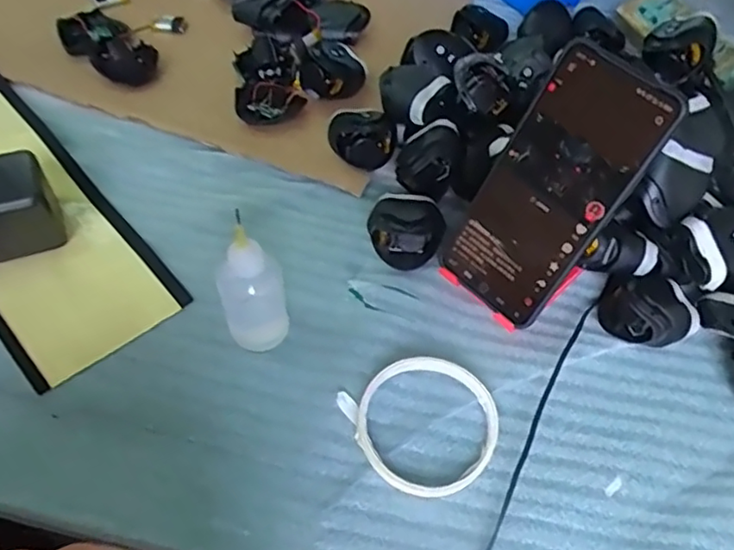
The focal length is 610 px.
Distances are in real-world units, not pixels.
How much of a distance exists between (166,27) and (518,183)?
1.413 feet

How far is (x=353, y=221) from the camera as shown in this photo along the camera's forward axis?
1.553 ft

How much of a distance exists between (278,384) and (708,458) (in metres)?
0.275

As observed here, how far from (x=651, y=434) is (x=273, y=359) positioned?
248 mm

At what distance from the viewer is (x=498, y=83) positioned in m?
0.473

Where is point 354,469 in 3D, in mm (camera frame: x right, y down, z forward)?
(-8, 115, 358)

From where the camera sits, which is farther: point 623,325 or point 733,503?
point 623,325

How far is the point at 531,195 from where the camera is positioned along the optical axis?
14.89 inches

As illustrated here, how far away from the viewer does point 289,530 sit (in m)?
0.337

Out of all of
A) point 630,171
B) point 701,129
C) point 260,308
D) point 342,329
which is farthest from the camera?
point 701,129

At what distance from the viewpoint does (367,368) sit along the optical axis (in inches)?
15.45

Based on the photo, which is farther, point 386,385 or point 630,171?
point 386,385

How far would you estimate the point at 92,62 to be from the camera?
596 millimetres

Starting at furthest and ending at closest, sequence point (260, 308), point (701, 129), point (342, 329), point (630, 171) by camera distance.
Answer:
point (701, 129)
point (342, 329)
point (260, 308)
point (630, 171)

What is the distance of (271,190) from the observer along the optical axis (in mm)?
488

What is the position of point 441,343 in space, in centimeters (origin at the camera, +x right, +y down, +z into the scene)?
(5.0, 4.7, 41.0)

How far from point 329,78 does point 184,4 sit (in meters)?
0.236

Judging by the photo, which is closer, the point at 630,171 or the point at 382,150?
the point at 630,171

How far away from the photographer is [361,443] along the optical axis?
363mm

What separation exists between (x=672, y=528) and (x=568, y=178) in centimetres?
21.2

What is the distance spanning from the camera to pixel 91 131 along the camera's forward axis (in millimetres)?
529

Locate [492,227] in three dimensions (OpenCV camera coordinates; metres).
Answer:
(0.081, -0.031, 0.394)

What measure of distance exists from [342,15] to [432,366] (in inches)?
15.27
